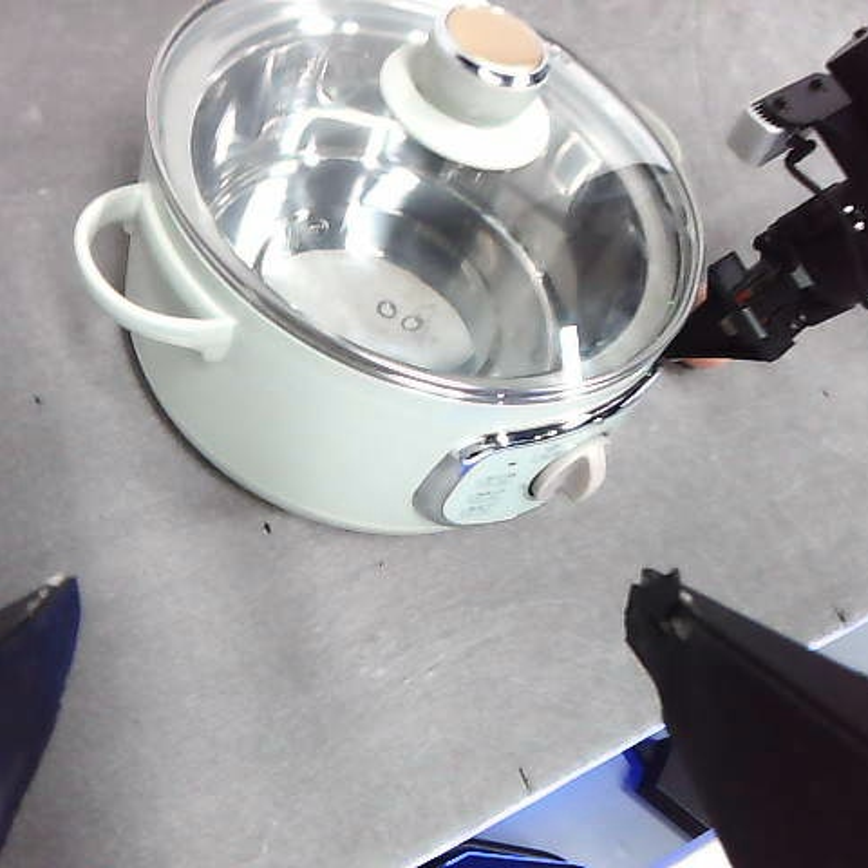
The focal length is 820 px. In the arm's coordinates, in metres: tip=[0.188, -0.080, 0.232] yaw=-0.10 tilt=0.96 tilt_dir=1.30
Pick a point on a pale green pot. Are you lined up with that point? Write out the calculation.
Pale green pot: pixel (293, 416)
Going straight down, the gripper lands at: (215, 821)
Gap right in the picture ≈ 0.008 m
Gap up in the picture ≈ 0.125 m
Picture right, in the arm's axes = (cos(yaw), sin(yaw)) = (cos(-0.10), sin(-0.10)) = (0.995, -0.100)
Picture up, in the arm's axes = (-sin(yaw), cos(yaw)) = (0.100, 0.995)
Move = gap right × picture right + gap up × picture up = 0.008 × (0.995, -0.100) + 0.125 × (0.100, 0.995) = (0.020, 0.124) m
New position = tip + move = (0.188, -0.080) + (0.020, 0.124) = (0.208, 0.044) m
Distance to move = √(0.020² + 0.124²) = 0.126 m
Lined up (within 0.02 m)? 0.126 ≥ 0.02, so no
